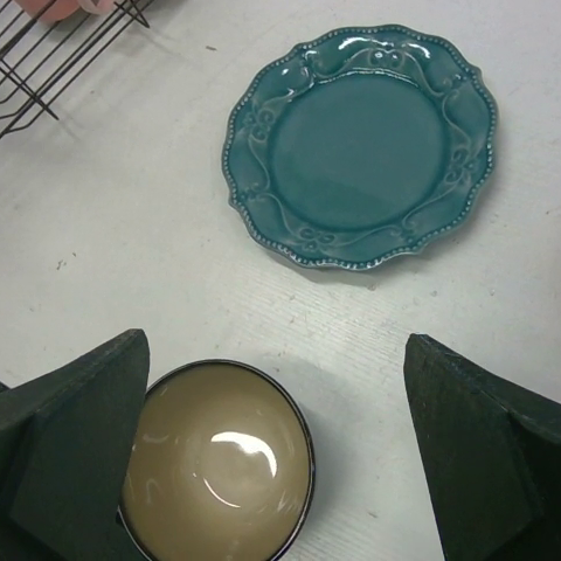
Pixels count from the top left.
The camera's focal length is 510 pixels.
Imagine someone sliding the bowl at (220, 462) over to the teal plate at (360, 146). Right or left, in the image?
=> Right.
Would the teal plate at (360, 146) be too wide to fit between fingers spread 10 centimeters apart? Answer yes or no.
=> Yes.
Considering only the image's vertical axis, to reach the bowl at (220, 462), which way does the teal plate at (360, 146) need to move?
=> Down.
